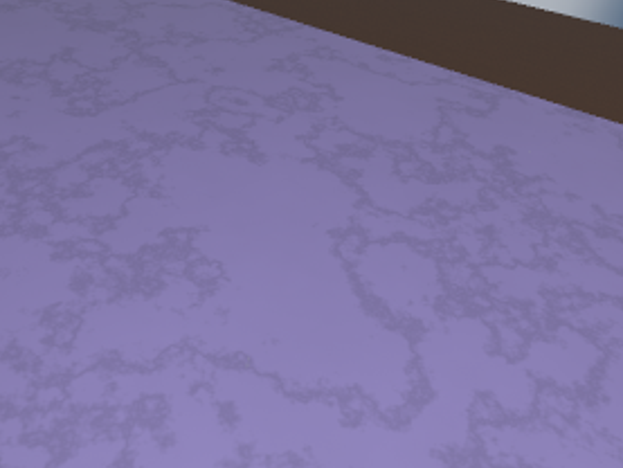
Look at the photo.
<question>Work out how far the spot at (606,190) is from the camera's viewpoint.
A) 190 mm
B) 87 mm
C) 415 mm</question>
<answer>C)</answer>
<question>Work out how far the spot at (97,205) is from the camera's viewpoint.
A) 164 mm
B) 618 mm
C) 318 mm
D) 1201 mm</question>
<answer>C)</answer>
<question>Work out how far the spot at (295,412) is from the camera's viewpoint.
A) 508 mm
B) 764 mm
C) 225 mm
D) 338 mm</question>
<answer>C)</answer>
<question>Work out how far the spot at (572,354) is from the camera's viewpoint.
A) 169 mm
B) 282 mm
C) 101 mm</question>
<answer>B)</answer>
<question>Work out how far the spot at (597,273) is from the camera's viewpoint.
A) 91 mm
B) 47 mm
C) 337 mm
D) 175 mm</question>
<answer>C)</answer>
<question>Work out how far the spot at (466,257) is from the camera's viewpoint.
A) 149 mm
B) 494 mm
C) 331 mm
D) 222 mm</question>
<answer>C)</answer>
